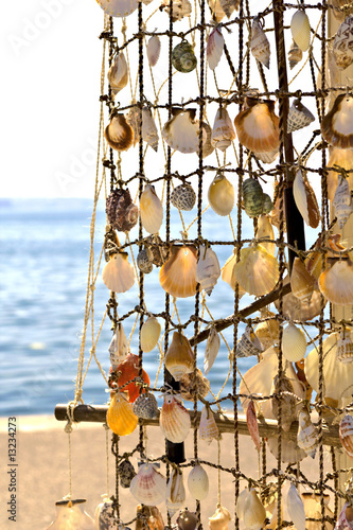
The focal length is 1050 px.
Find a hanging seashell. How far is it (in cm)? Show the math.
Location: (305, 199)
Edge pixels: (297, 170), (315, 227)
Size in the image = √((315 - 297)² + (227 - 170)²) = 60 px
Actual size ≈ 5.9 cm
Distance from the camera = focal length · actual size / size in the image = 1050 · 5.9 / 60 = 103.2 cm
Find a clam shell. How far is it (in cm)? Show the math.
Location: (179, 271)
Edge pixels: (176, 296), (183, 246)
Size in the image = √((183 - 176)² + (296 - 246)²) = 50 px
Actual size ≈ 5.3 cm
Distance from the camera = focal length · actual size / size in the image = 1050 · 5.3 / 50 = 111.3 cm
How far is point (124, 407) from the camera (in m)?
1.173
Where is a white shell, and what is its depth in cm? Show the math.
Location: (207, 268)
Edge pixels: (207, 247), (208, 294)
Size in the image = √((208 - 207)² + (294 - 247)²) = 47 px
Actual size ≈ 4.7 cm
Distance from the camera = focal length · actual size / size in the image = 1050 · 4.7 / 47 = 105.0 cm
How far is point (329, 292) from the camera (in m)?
1.018
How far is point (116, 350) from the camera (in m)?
1.199
